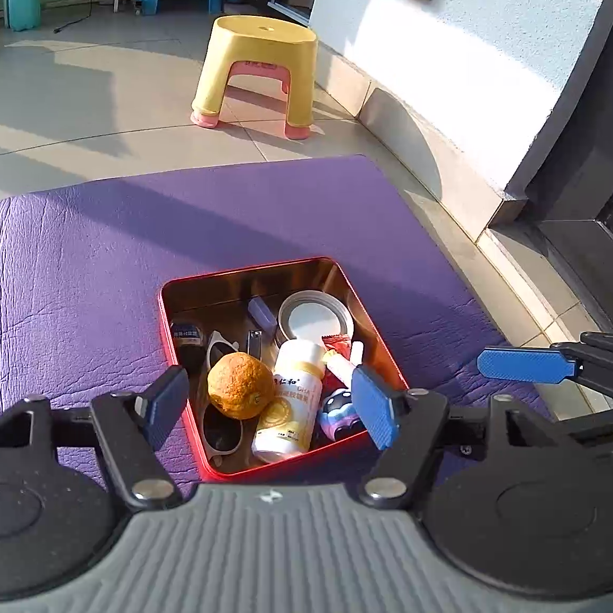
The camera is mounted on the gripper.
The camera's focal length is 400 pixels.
[request] Would you say the orange fruit at (240, 384) is wider than 1.2 inches? True or false?
[reply] true
